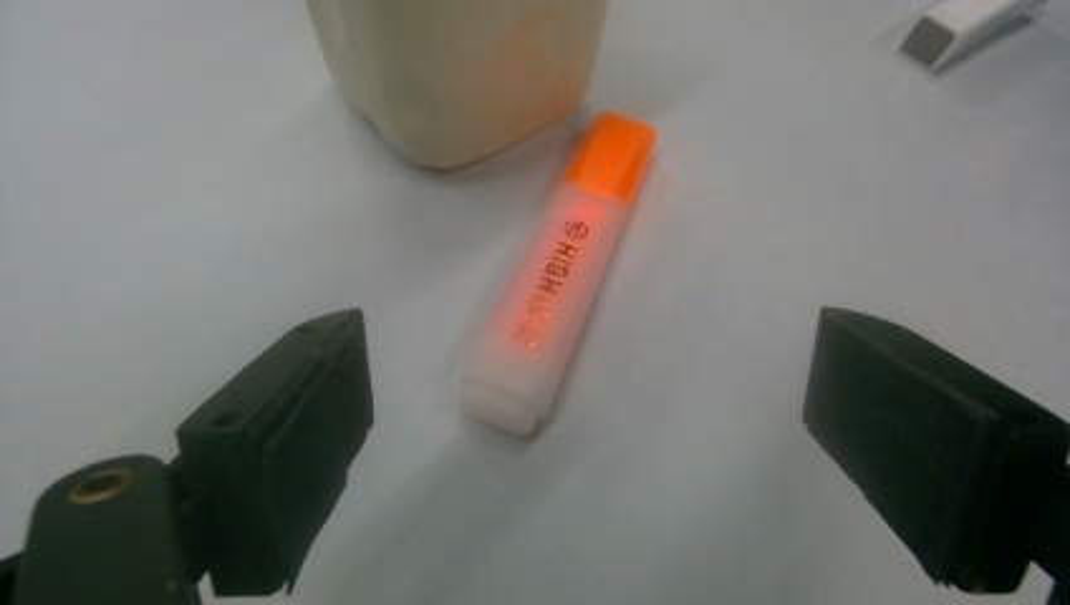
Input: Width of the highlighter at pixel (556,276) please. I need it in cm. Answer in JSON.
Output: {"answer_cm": 2.4}
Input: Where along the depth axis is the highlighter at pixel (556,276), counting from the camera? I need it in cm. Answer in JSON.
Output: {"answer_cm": 15.7}
